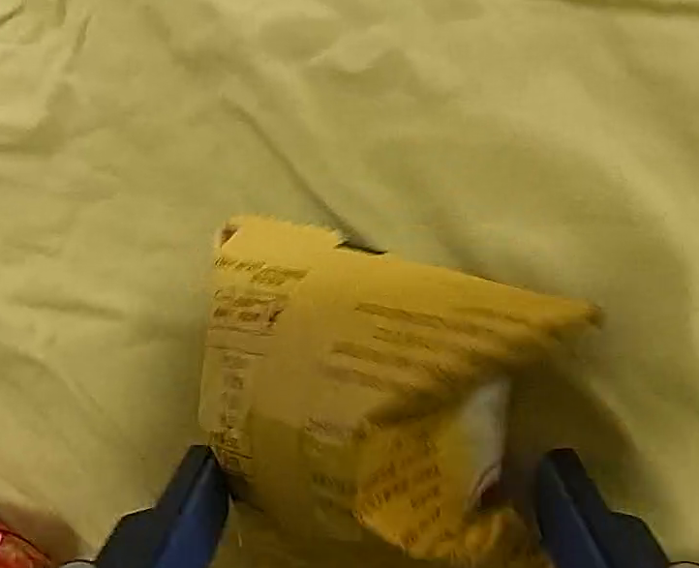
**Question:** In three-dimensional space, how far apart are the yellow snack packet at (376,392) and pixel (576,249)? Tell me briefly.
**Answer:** As the crow flies, the yellow snack packet at (376,392) to pixel (576,249) is 52 millimeters.

